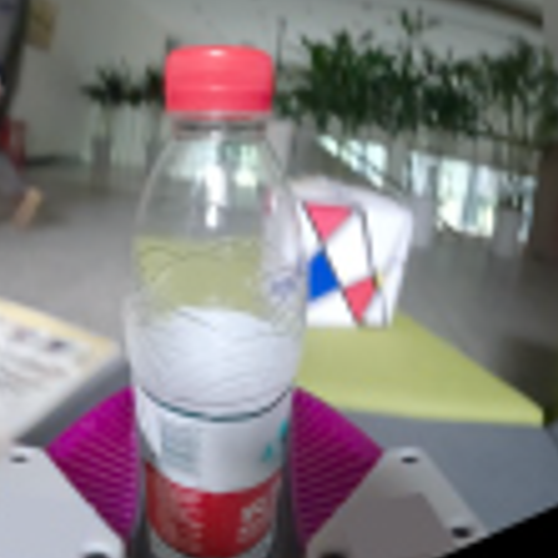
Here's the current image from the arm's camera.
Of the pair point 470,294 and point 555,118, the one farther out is point 555,118.
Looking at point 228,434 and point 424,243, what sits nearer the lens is point 228,434.
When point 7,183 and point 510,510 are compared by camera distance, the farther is point 7,183.
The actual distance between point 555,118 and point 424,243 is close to 5.8 ft.
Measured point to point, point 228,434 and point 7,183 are 8.8 ft apart.
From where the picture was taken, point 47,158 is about 17.3 ft away.
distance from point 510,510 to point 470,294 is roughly 8.0 ft
